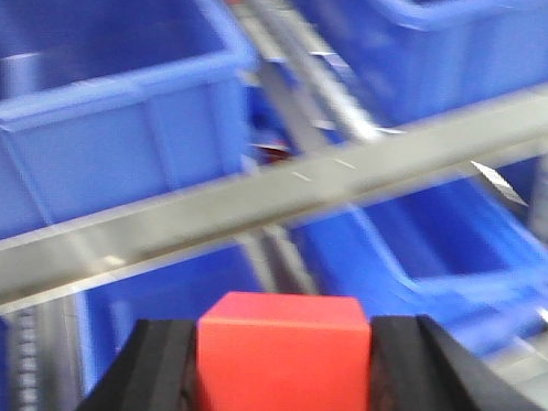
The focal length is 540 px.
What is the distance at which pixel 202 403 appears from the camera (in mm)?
111

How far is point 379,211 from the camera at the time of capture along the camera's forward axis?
1.292m

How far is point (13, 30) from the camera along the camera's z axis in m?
0.909

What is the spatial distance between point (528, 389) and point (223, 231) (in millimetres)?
891

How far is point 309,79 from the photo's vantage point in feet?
2.692

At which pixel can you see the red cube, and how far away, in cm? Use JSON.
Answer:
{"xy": [282, 391], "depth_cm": 11.1}

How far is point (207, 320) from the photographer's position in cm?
12.0

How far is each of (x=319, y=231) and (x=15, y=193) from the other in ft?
1.930

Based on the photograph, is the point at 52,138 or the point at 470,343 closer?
the point at 52,138

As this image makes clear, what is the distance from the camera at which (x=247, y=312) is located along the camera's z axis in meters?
0.113

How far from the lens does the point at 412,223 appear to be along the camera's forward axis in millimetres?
1265

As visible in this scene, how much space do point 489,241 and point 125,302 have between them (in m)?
0.769

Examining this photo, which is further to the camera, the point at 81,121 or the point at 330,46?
the point at 330,46

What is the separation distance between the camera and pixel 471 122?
74.4 centimetres

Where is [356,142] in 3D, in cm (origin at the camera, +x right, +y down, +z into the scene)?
(10.6, -8.1, 70.6)

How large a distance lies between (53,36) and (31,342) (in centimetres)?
55.7

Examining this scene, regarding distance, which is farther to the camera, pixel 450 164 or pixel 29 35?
pixel 29 35

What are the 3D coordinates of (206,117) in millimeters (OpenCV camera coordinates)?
(-74, -97, 601)
